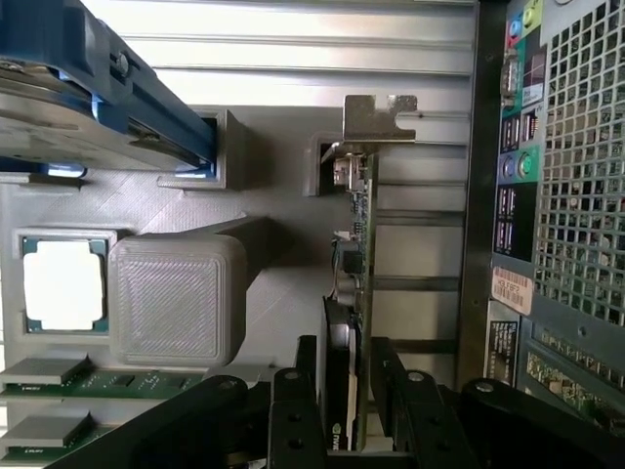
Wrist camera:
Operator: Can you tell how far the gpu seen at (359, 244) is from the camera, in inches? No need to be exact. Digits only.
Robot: 6
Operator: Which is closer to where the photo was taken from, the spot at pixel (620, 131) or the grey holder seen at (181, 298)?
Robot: grey holder seen at (181, 298)
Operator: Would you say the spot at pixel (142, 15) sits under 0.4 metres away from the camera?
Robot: yes
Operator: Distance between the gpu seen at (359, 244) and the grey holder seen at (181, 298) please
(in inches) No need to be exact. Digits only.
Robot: 3
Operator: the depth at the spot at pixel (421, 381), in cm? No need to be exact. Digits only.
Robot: 11
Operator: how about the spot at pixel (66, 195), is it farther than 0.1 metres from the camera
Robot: yes
